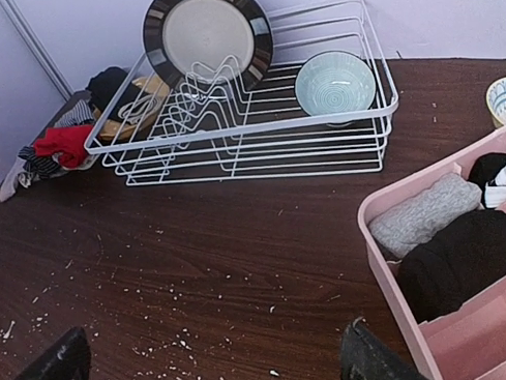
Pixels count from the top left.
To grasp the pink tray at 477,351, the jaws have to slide right.
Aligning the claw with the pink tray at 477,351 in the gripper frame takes 23.8 cm right and 15.6 cm down.
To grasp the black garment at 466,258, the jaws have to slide right.
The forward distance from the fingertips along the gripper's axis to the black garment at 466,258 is 10.9 cm.
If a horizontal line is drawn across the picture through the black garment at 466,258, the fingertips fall below it.
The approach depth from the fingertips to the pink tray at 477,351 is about 7.0 cm.
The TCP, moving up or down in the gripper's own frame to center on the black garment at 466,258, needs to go 7.2 cm down.
